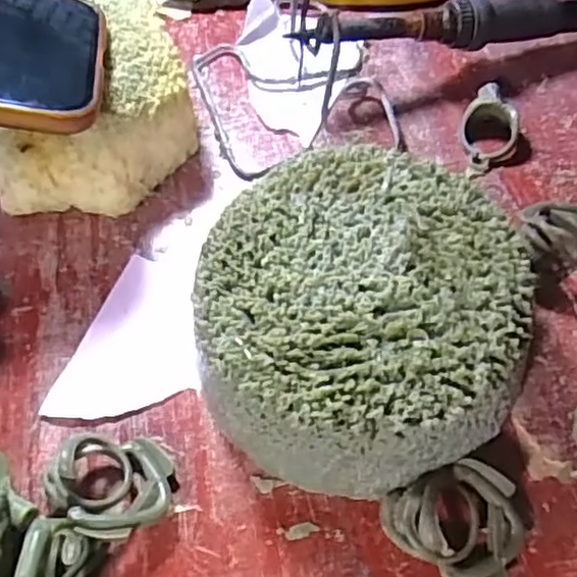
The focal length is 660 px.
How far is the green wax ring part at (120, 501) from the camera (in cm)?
20.1
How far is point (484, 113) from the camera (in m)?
0.269
